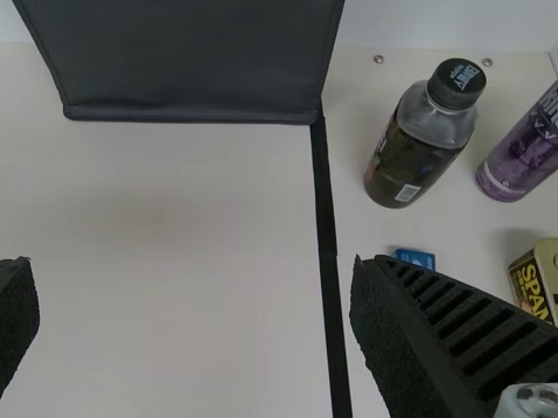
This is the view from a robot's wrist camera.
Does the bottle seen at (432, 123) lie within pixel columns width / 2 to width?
yes

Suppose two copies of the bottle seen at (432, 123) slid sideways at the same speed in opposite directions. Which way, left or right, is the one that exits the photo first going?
right

